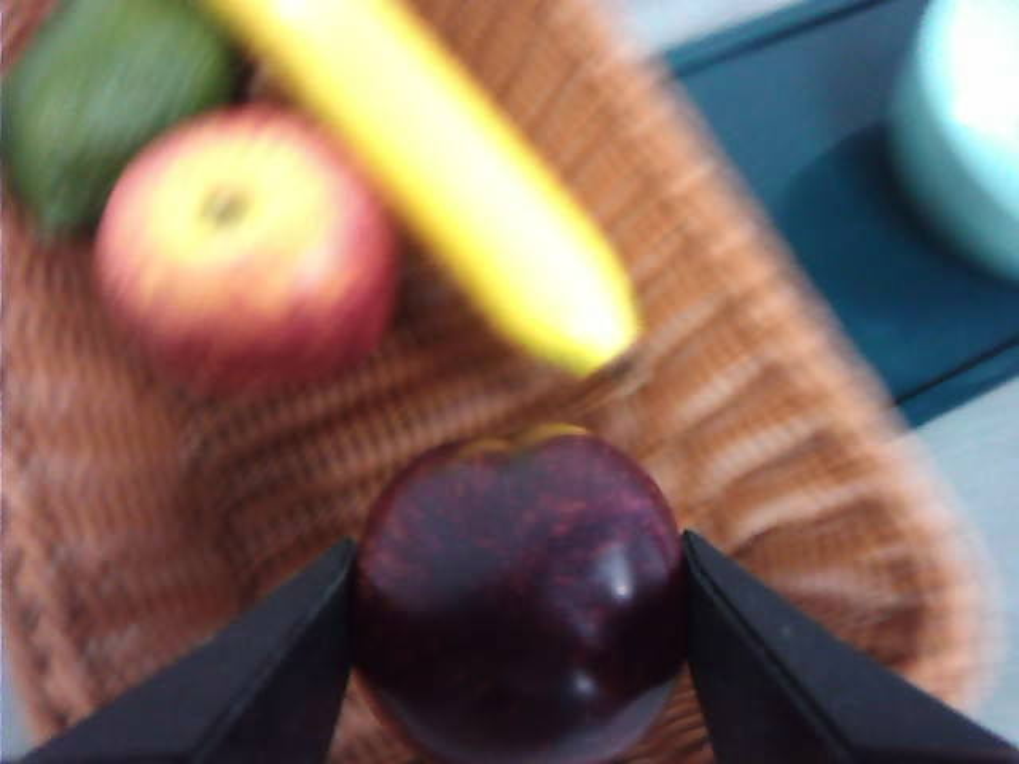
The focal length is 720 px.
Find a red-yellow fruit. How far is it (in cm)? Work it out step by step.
Location: (239, 247)
Opposite edges: (100, 287), (383, 207)
Size in the image = sqrt((383 - 100)^2 + (287 - 207)^2) = 294 px
Real size ≈ 6.9 cm
Depth = focal length * real size / size in the image = 720 * 6.9 / 294 = 16.9 cm
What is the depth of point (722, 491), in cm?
20.9
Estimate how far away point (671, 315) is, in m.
0.206
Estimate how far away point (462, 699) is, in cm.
10.0
